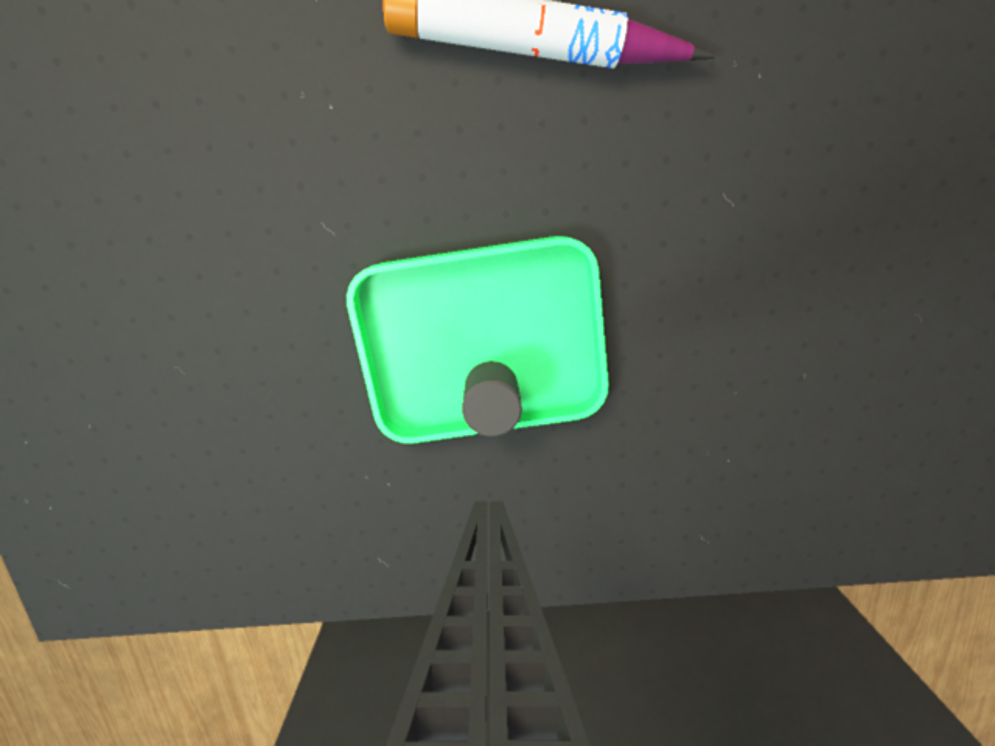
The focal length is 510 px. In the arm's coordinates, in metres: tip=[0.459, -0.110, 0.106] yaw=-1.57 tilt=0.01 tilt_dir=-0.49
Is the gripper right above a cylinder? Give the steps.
Cylinder: at (492, 398)
Where the gripper would land: (488, 409)
Offset right in the image ≈ 0.001 m
Offset up in the image ≈ 0.005 m
Image right, in the arm's axes = (cos(yaw), sin(yaw)) = (cos(-1.57), sin(-1.57)) = (0.001, -1.000)
Image up, in the arm's axes = (-sin(yaw), cos(yaw)) = (1.000, 0.001)
Move = offset right * image right + offset up * image up = 0.001 * (0.001, -1.000) + 0.005 * (1.000, 0.001) = (0.005, -0.001) m
Target = tip + move = (0.459, -0.110) + (0.005, -0.001) = (0.464, -0.111) m
Length of the move = sqrt(0.005^2 + (-0.001)^2) = 0.005 m
Lined up (within 0.02 m)? 0.005 < 0.02, so yes
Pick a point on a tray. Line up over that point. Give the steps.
Tray: at (476, 325)
Where the gripper would land: (488, 409)
Offset right in the image ≈ -0.006 m
Offset up in the image ≈ 0.030 m
Image right, in the arm's axes = (cos(yaw), sin(yaw)) = (cos(-1.57), sin(-1.57)) = (0.001, -1.000)
Image up, in the arm's axes = (-sin(yaw), cos(yaw)) = (1.000, 0.001)
Move = offset right * image right + offset up * image up = -0.006 * (0.001, -1.000) + 0.030 * (1.000, 0.001) = (0.030, 0.006) m
Target = tip + move = (0.459, -0.110) + (0.030, 0.006) = (0.489, -0.104) m
Length of the move = sqrt(0.030^2 + 0.006^2) = 0.031 m
Lined up before the move (within 0.02 m)? 0.031 >= 0.02, so no
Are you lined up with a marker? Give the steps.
Marker: at (538, 30)
Where the gripper would land: (488, 409)
Offset right in the image ≈ 0.018 m
Offset up in the image ≈ 0.145 m
Image right, in the arm's axes = (cos(yaw), sin(yaw)) = (cos(-1.57), sin(-1.57)) = (0.001, -1.000)
Image up, in the arm's axes = (-sin(yaw), cos(yaw)) = (1.000, 0.001)
Move = offset right * image right + offset up * image up = 0.018 * (0.001, -1.000) + 0.145 * (1.000, 0.001) = (0.145, -0.018) m
Target = tip + move = (0.459, -0.110) + (0.145, -0.018) = (0.604, -0.128) m
Length of the move = sqrt(0.145^2 + (-0.018)^2) = 0.146 m
Lined up (within 0.02 m)? 0.146 >= 0.02, so no
